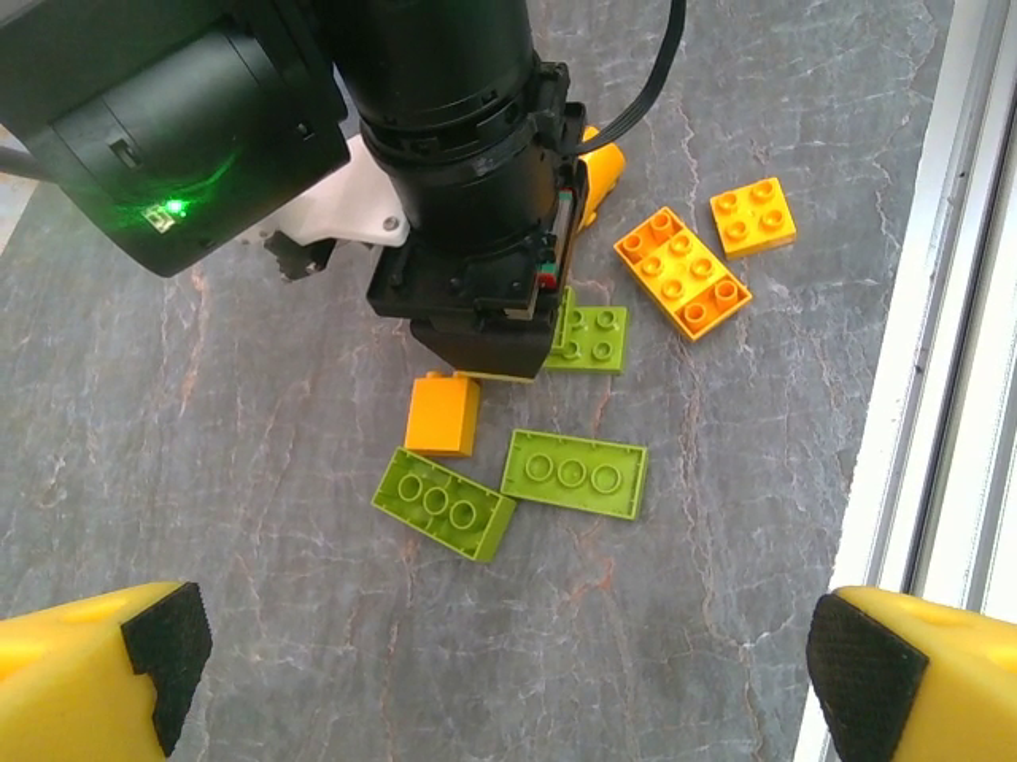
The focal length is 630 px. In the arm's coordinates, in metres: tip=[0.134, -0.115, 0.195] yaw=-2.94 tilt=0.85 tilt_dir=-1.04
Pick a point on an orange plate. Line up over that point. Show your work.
Orange plate: pixel (684, 275)
Spot straight below the gripper: (672, 606)
Error right in the picture ≈ 0.021 m
Error up in the picture ≈ 0.143 m
Picture right, in the arm's axes = (cos(yaw), sin(yaw)) = (cos(-2.94), sin(-2.94)) = (-0.980, -0.200)
Picture up, in the arm's axes = (-sin(yaw), cos(yaw)) = (0.200, -0.980)
Move = error right × picture right + error up × picture up = 0.021 × (-0.980, -0.200) + 0.143 × (0.200, -0.980) = (0.008, -0.144) m
Goal = tip + move = (0.134, -0.115) + (0.008, -0.144) = (0.142, -0.259) m
Distance to move = √(0.008² + (-0.144)²) = 0.144 m
Already lined up (within 0.02 m)? 0.144 ≥ 0.02, so no
